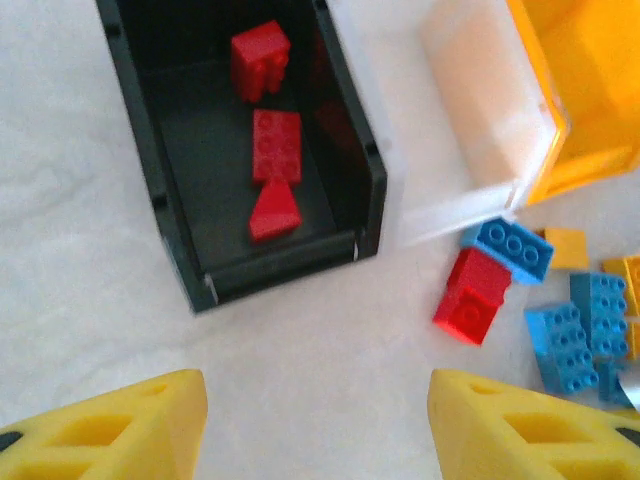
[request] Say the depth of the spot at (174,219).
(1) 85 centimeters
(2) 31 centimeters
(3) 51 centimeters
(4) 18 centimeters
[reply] 4
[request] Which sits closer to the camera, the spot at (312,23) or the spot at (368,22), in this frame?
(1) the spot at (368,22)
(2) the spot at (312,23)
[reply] 2
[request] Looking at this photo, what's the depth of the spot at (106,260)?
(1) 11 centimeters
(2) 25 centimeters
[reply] 2
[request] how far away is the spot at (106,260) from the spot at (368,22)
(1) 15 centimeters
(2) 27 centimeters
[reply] 2
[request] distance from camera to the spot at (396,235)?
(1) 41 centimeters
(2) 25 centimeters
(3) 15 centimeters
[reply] 2
